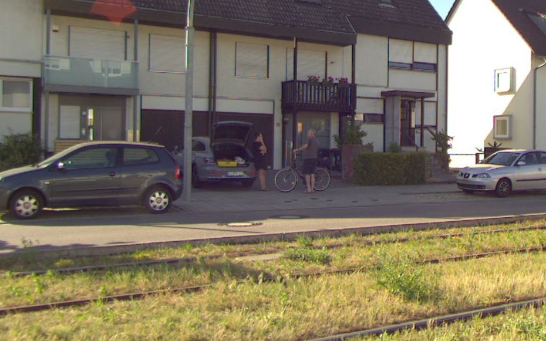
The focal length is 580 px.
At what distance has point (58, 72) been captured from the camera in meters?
19.9

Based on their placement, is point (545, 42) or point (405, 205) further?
point (545, 42)

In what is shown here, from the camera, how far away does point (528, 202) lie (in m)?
13.8

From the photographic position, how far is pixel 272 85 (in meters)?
24.2

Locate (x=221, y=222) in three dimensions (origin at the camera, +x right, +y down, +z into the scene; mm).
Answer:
(-858, 856, 10175)

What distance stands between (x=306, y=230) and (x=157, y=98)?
14520mm

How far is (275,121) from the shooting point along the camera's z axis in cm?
2430

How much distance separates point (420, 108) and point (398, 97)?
1.35 meters

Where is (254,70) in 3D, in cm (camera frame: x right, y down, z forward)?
(-71, -399, 2390)

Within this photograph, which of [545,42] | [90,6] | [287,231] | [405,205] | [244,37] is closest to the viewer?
[287,231]

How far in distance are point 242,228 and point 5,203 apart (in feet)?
18.0

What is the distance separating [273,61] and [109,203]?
1246cm

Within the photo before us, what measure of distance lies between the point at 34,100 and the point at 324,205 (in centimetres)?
1228

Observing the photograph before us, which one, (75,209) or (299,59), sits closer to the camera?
(75,209)

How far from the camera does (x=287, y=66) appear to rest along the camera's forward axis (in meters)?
24.5

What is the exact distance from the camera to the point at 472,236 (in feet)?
27.5

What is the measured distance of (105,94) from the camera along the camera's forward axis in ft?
70.9

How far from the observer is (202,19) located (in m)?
21.6

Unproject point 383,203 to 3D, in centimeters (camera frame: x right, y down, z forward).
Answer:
(270, 76, 1392)

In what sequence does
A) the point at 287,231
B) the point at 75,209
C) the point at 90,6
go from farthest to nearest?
the point at 90,6, the point at 75,209, the point at 287,231

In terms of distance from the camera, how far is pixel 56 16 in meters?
20.8

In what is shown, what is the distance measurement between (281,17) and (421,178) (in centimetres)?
841

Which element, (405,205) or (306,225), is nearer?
(306,225)
